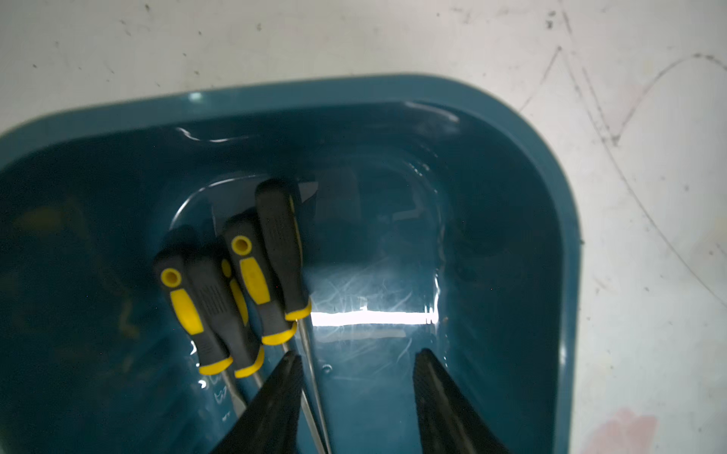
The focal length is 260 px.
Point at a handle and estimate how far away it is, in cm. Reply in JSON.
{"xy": [241, 233], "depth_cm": 11.0}
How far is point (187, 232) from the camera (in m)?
0.122
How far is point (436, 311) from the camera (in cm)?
14.0
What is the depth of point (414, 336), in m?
0.143
